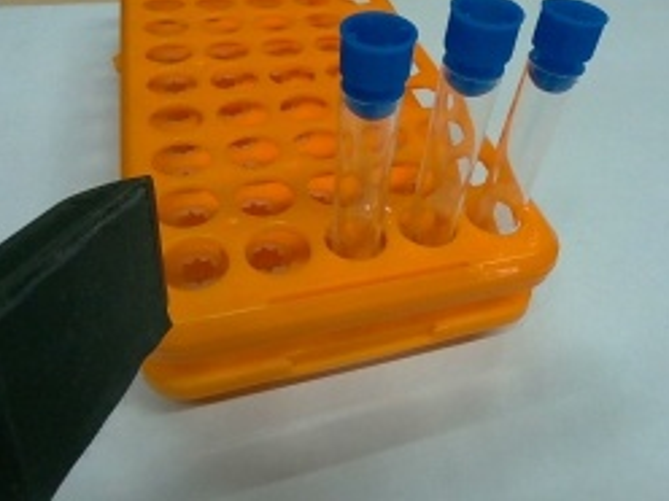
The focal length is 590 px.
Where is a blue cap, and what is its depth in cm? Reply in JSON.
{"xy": [379, 36], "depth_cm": 12.6}
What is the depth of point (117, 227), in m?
0.07
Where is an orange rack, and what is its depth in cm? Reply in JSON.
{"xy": [292, 313], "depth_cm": 15.3}
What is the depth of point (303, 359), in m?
0.17
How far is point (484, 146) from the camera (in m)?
0.21
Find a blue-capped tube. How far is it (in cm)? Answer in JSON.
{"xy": [570, 22], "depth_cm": 13.5}
